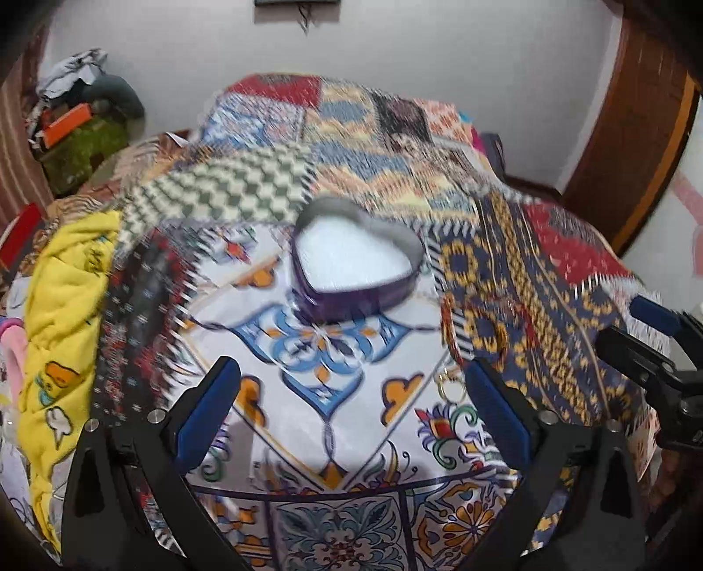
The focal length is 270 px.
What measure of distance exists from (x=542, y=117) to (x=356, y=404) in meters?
2.064

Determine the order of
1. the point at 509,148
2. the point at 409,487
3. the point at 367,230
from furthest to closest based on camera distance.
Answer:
the point at 509,148, the point at 367,230, the point at 409,487

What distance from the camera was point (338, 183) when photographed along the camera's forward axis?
10.01 inches

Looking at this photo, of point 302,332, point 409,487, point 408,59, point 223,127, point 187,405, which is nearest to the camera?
point 187,405

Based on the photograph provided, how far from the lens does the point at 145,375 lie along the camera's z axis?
14.5cm

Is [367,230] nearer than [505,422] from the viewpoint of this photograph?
No

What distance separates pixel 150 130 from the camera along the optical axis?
105.8 centimetres

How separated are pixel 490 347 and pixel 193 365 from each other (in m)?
0.204

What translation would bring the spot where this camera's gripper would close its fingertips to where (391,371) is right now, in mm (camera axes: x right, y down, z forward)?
(24, 19, 28)

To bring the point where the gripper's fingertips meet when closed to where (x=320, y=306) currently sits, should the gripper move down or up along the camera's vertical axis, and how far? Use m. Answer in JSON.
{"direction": "up", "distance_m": 0.020}

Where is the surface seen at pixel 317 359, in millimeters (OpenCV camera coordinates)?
(-21, 45, 156)

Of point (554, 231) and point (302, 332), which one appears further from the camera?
point (554, 231)

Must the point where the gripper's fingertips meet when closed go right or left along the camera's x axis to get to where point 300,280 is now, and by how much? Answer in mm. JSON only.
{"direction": "left", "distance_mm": 31}

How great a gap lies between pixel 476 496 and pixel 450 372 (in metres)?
0.085

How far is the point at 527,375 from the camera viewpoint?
0.161m

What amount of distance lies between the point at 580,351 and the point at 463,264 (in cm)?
14.2

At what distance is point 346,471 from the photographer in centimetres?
11.1

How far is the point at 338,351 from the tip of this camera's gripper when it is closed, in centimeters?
3.3

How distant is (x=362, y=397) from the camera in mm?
143

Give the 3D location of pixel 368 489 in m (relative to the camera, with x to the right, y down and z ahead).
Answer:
(0.008, 0.103, 0.106)

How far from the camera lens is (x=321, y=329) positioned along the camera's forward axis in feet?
0.569

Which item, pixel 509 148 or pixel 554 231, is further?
pixel 509 148

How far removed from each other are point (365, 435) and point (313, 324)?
0.079m

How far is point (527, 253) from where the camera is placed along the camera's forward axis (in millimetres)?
255

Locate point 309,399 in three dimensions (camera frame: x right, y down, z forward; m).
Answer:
(-0.024, 0.063, 0.136)

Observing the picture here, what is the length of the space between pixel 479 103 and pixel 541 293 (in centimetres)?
156.4

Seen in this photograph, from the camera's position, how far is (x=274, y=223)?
0.227 m
